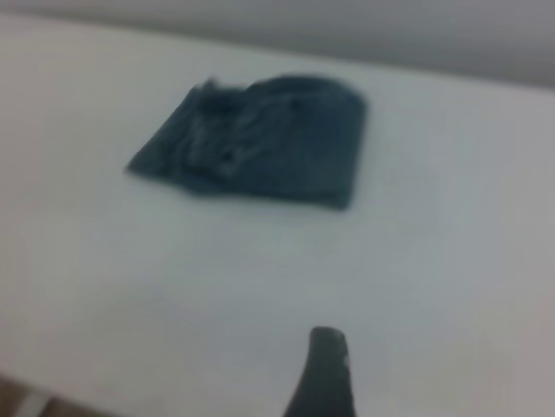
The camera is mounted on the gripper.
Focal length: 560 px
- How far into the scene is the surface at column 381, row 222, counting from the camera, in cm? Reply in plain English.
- Its depth is about 64.0 centimetres.
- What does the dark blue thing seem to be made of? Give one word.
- Fabric
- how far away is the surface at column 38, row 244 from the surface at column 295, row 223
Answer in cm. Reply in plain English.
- They're about 30.8 centimetres apart.
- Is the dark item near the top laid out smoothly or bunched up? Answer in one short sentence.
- It is partly bunched up and crumpled, especially on its left side.
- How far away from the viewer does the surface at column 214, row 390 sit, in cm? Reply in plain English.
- I'd say 53.5 centimetres.
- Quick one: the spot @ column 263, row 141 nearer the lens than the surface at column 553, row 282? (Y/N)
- N.
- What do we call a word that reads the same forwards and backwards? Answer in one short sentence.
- It is called a palindrome.
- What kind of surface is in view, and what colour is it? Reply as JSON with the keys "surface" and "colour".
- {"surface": "flat tabletop", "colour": "white"}
